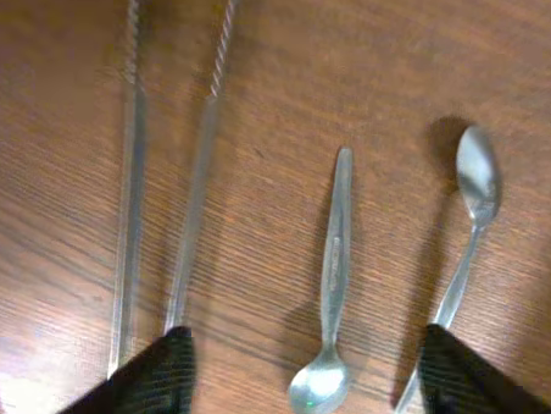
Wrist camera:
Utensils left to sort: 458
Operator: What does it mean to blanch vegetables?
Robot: Boil briefly, then chill quickly
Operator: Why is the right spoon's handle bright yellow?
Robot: It isn't yellow; the right spoon's handle is silvery grey.
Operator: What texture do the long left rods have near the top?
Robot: They have a twisted, spiral texture near the top.
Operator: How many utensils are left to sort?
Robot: 458 utensils
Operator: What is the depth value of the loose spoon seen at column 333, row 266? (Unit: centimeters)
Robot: Roughly 18.5 cm from the viewpoint.
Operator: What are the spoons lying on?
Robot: The spoons are lying on a brown wooden surface.
